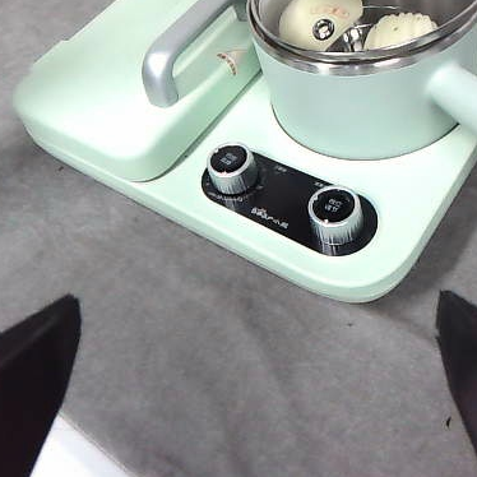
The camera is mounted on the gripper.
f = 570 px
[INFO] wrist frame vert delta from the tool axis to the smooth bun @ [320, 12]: up 31 mm
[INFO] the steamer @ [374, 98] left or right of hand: right
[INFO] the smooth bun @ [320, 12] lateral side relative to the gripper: right
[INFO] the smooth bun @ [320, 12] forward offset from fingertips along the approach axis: 321 mm
